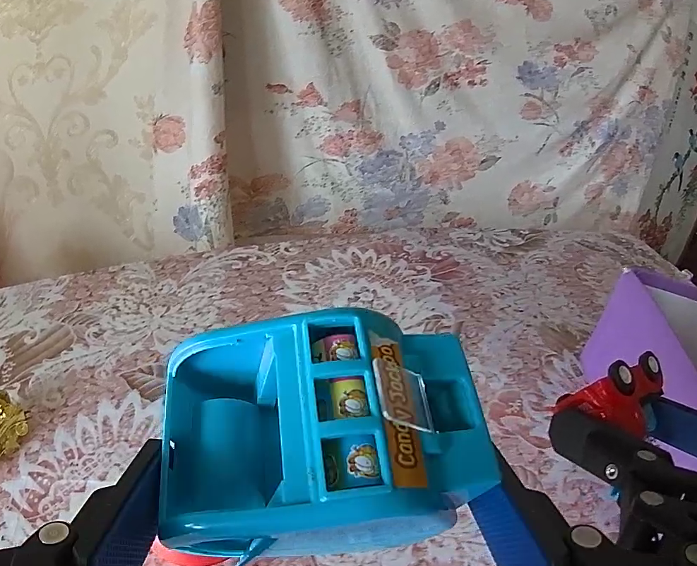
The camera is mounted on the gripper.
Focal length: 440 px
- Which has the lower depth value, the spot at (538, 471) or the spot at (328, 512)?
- the spot at (328, 512)
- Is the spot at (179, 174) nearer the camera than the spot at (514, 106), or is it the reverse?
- the spot at (179, 174)
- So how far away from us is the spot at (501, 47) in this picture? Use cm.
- 67.4 cm
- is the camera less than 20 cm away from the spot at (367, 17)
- no
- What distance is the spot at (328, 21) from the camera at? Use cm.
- 57.2 cm
